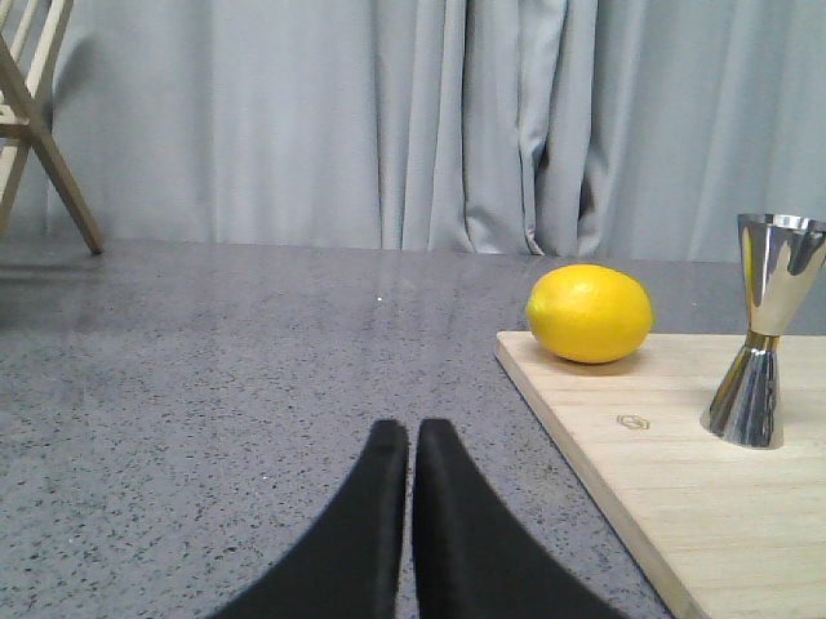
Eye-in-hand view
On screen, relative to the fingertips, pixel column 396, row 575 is lower.
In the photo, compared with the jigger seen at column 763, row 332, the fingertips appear lower.
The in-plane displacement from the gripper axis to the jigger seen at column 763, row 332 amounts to 18.0 centimeters to the right and 6.5 centimeters down.
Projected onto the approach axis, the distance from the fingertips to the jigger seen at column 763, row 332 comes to 19.7 centimeters.
